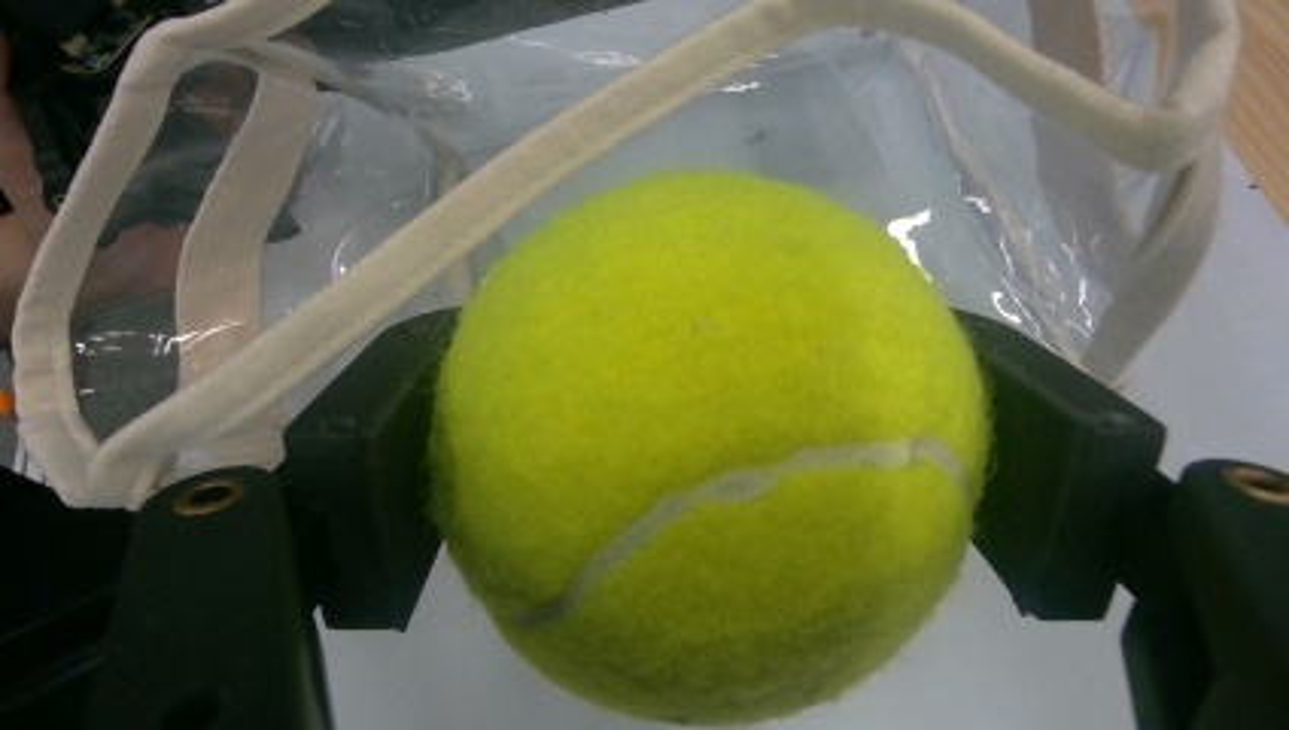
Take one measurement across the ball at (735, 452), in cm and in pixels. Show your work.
Physical span ≈ 6.7 cm
Edges: (437, 406), (981, 490)
Apparent span = √((981 − 437)² + (490 − 406)²) = 550 px
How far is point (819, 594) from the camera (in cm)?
6.9
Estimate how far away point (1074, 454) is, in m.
0.073
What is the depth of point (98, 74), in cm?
23.8
